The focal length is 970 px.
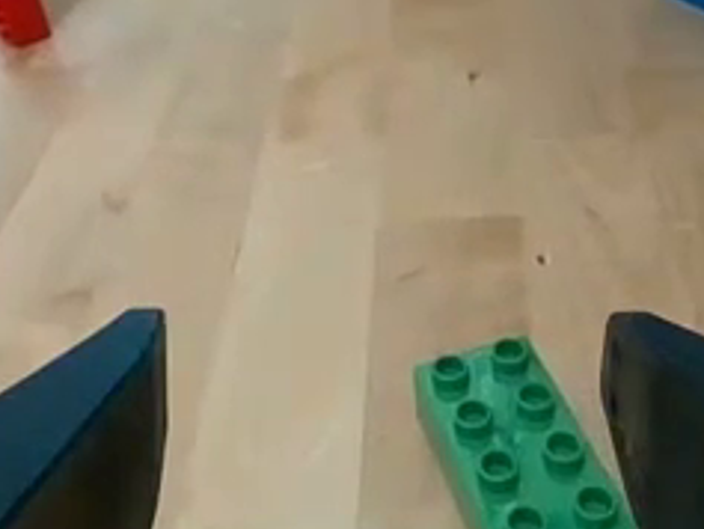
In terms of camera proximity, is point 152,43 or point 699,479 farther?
point 152,43

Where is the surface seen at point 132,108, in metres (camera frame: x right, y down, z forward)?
(-0.096, -0.068, 0.410)

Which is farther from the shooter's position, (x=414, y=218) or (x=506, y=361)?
(x=414, y=218)

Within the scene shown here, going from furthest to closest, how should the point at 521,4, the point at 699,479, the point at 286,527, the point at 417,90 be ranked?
the point at 521,4 → the point at 417,90 → the point at 286,527 → the point at 699,479

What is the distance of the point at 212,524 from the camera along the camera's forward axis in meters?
0.248

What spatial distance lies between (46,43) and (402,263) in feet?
0.828

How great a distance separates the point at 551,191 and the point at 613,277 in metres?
0.047

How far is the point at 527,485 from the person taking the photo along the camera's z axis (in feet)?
0.739

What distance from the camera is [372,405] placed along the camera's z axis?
0.894 ft

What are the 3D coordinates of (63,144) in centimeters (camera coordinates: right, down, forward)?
(-12.0, -5.0, 39.2)

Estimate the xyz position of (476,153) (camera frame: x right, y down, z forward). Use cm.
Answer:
(4.5, -4.1, 35.7)

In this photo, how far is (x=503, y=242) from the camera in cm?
31.8

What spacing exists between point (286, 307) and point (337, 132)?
0.099 m

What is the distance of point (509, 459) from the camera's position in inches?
8.95

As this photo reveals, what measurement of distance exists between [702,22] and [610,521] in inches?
10.52

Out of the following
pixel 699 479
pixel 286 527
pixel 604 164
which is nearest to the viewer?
pixel 699 479

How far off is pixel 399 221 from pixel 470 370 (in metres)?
0.092

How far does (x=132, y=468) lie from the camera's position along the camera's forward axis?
0.091m

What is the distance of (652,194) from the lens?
1.077 ft

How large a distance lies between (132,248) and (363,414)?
0.375 feet

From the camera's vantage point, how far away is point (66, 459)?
0.074m

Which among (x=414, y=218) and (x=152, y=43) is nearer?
(x=414, y=218)

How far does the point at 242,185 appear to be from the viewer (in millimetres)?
357
